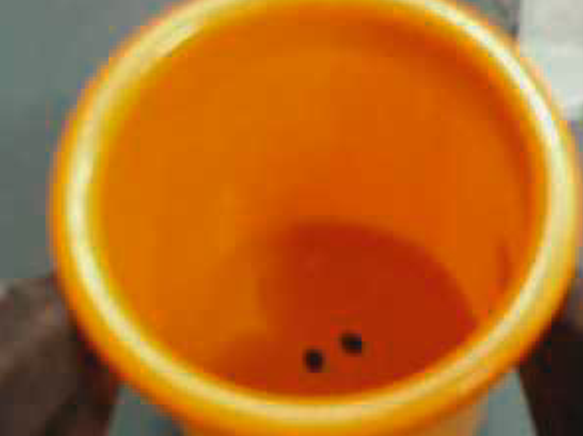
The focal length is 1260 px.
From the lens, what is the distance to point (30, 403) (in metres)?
0.131

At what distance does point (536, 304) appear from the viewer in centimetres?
12.4

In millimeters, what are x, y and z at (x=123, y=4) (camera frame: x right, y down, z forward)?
(-29, -36, 215)

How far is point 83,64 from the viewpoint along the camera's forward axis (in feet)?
0.692

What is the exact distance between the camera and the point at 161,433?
0.185 meters

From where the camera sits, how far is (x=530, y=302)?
0.405ft

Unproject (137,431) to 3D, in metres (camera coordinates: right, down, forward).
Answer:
(-0.023, 0.031, 0.185)

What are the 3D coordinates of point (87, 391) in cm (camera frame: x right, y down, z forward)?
(-2.3, 2.0, 14.2)

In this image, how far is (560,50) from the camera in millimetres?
206

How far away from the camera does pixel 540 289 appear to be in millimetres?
124

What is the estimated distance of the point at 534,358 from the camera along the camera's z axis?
14.7 cm

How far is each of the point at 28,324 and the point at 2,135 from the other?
0.083 metres

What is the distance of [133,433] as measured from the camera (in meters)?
0.185
